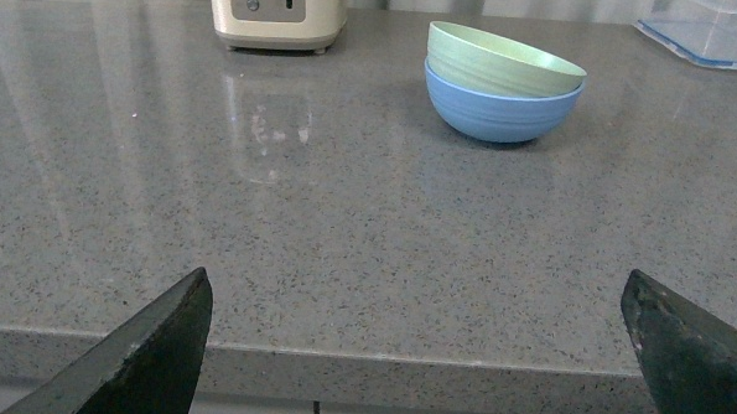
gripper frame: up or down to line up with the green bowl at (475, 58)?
Move down.
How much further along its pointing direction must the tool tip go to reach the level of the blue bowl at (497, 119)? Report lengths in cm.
Around 28.0 centimeters to go.
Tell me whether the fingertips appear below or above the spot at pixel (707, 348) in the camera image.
In the camera image, the fingertips are above the spot at pixel (707, 348).
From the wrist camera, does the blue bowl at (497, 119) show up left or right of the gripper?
Right.
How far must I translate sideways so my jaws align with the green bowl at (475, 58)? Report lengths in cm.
Estimate: 7.4 centimeters to the right.
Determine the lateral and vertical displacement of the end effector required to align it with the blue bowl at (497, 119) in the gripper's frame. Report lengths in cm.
It's 9.3 centimeters to the right and 8.0 centimeters down.
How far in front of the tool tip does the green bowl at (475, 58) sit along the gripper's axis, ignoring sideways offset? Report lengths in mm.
The green bowl at (475, 58): 293 millimeters.
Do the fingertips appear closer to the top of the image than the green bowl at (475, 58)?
No.
